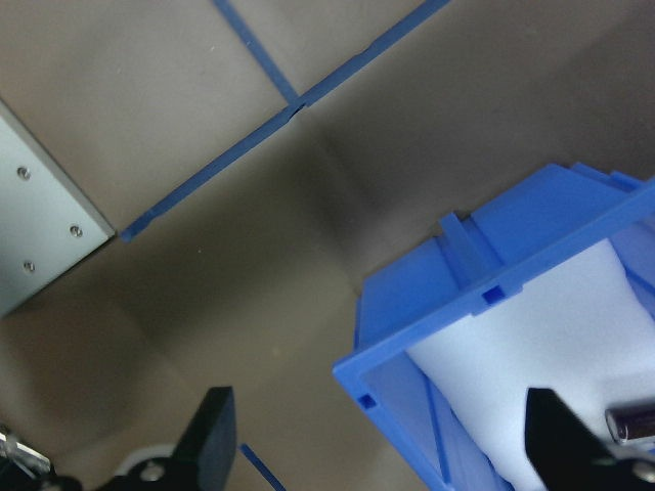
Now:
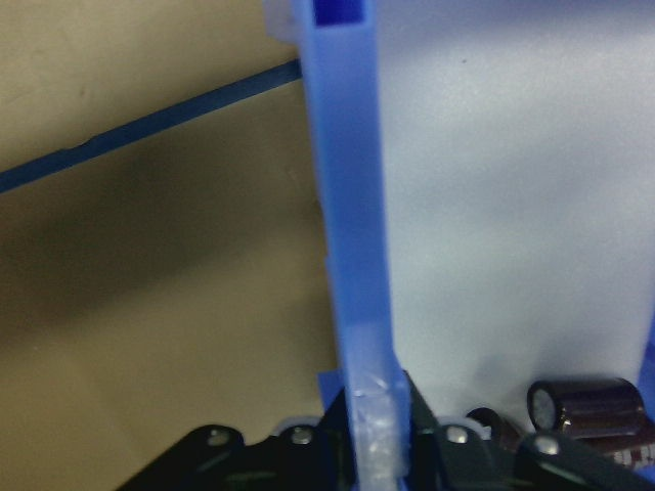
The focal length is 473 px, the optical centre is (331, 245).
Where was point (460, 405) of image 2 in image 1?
on the gripper
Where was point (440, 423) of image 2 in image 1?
on the gripper
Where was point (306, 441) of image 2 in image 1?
on the gripper
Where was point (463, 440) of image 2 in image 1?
on the gripper
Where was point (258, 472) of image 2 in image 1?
on the gripper
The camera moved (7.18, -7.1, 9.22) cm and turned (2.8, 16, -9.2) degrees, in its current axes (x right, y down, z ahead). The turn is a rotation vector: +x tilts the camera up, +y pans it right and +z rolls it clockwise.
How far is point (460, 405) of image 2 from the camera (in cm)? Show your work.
Same point in image 1: it moves with the camera, so can't triangulate
Depth ≈ 12.7 cm
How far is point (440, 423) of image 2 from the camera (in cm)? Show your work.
Same point in image 1: it moves with the camera, so can't triangulate
Depth ≈ 12.1 cm
